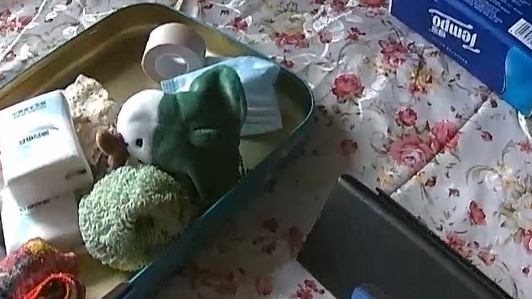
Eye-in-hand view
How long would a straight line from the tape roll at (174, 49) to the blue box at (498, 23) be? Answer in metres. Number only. 0.242
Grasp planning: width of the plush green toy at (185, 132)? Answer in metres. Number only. 0.062
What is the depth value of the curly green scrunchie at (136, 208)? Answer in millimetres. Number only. 239
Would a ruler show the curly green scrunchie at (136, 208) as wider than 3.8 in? no
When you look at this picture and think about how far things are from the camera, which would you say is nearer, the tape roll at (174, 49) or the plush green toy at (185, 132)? plush green toy
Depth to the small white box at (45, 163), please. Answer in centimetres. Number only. 25.7
